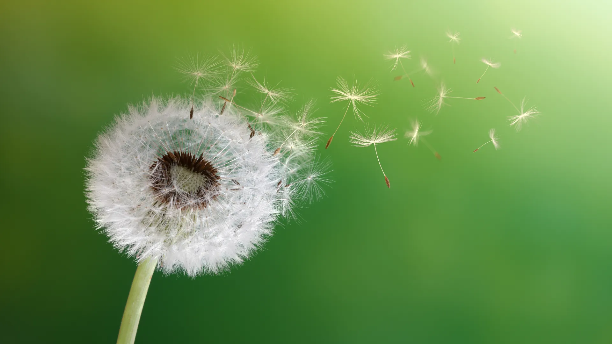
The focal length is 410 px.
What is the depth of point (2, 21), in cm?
11.9
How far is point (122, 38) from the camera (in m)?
0.12
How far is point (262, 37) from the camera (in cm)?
13.4
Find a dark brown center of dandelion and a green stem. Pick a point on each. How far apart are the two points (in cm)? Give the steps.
Dark brown center of dandelion: at (184, 180), depth ≈ 8.9 cm
Green stem: at (136, 301), depth ≈ 8.7 cm
Gap across the image ≈ 2.8 cm
Depth gap = 8.9 - 8.7 = 0.2 cm
Distance = √(gap across the image² + depth gap²) = √(2.8² + 0.2²) = 2.8 cm
